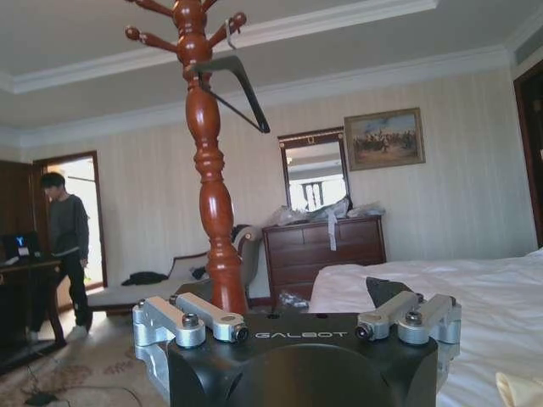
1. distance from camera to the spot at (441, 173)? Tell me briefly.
The spot at (441, 173) is at a depth of 141.7 in.
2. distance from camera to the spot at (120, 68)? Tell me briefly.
The spot at (120, 68) is at a depth of 124.0 in.
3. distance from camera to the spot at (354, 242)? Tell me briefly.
The spot at (354, 242) is at a depth of 128.0 in.
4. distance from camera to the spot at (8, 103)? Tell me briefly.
The spot at (8, 103) is at a depth of 139.8 in.
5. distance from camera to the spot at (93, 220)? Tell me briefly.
The spot at (93, 220) is at a depth of 171.9 in.
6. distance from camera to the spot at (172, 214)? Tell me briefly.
The spot at (172, 214) is at a depth of 160.8 in.
